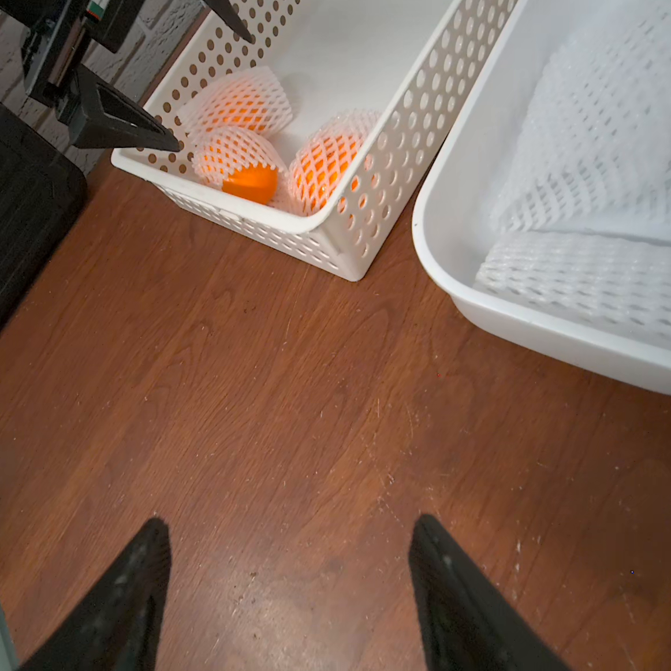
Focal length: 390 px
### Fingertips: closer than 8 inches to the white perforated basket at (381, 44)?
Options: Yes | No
No

